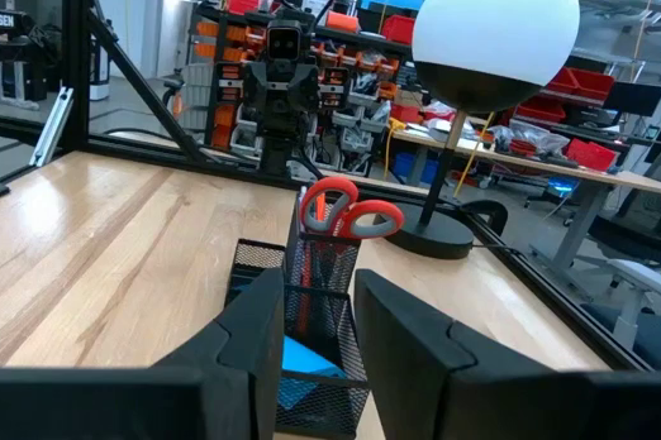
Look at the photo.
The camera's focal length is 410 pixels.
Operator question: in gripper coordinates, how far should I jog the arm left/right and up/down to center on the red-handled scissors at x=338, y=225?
1.5 inches to the right; 2.6 inches down.
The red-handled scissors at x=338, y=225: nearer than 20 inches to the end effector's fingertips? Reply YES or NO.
YES.
